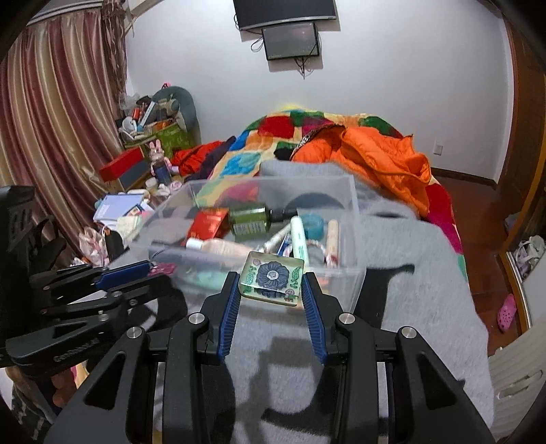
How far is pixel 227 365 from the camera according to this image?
15.3 cm

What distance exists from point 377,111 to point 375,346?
178.3 centimetres

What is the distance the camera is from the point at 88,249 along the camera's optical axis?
2.098 ft

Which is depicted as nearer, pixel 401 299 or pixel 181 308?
pixel 401 299

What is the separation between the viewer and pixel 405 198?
0.376 m

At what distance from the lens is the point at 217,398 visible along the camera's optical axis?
12.6 centimetres

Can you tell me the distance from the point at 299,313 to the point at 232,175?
565mm

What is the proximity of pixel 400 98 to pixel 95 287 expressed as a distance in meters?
1.894

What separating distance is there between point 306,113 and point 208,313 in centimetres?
94.2

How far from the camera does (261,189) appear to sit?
0.294 m

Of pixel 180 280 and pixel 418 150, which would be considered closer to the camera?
pixel 180 280

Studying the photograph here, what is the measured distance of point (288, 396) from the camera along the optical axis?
0.410 ft

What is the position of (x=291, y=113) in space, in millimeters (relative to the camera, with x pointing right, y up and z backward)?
(103, 497, -833)

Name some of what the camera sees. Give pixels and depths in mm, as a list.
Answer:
- bin (351, 191): 216 mm
- orange jacket (379, 161): 402 mm
- blue flower (272, 277): 120 mm

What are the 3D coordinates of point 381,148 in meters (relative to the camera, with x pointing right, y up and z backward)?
(0.277, 0.192, -0.440)

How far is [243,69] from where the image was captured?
134.7 cm

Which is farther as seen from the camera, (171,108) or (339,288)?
(171,108)

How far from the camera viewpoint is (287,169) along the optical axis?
426 millimetres
